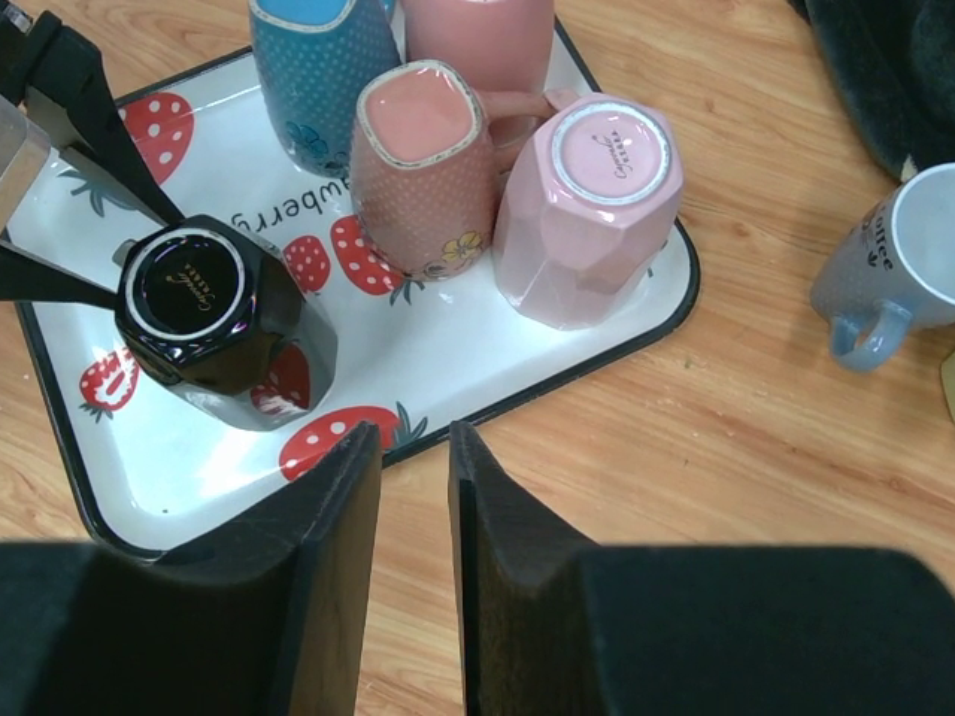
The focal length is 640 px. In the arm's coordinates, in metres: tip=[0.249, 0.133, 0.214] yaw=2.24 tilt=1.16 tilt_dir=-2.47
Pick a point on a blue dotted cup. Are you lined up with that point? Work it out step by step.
Blue dotted cup: pixel (324, 44)
Spot straight below the gripper: (432, 498)
Offset right in the image ≈ -0.048 m
Offset up in the image ≈ 0.194 m
Image right, in the arm's axes = (cos(yaw), sin(yaw)) = (cos(2.24), sin(2.24)) = (-0.620, 0.784)
Image up, in the arm's axes = (-sin(yaw), cos(yaw)) = (-0.784, -0.620)
Move = offset right · image right + offset up · image up = -0.048 · (-0.620, 0.784) + 0.194 · (-0.784, -0.620) = (-0.122, -0.158) m
New position = tip + move = (0.249, 0.133) + (-0.122, -0.158) = (0.127, -0.025) m
Length of the move = √((-0.122)² + (-0.158)²) = 0.200 m
Lined up (within 0.02 m)? 0.200 ≥ 0.02, so no
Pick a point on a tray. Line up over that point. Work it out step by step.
Tray: pixel (169, 470)
Spot straight below the gripper: (432, 498)
Offset right in the image ≈ -0.141 m
Offset up in the image ≈ 0.013 m
Image right, in the arm's axes = (cos(yaw), sin(yaw)) = (cos(2.24), sin(2.24)) = (-0.620, 0.784)
Image up, in the arm's axes = (-sin(yaw), cos(yaw)) = (-0.784, -0.620)
Move = offset right · image right + offset up · image up = -0.141 · (-0.620, 0.784) + 0.013 · (-0.784, -0.620) = (0.077, -0.119) m
New position = tip + move = (0.249, 0.133) + (0.077, -0.119) = (0.326, 0.014) m
Length of the move = √(0.077² + (-0.119)²) = 0.142 m
Lined up to begin with (within 0.02 m)? 0.142 ≥ 0.02, so no
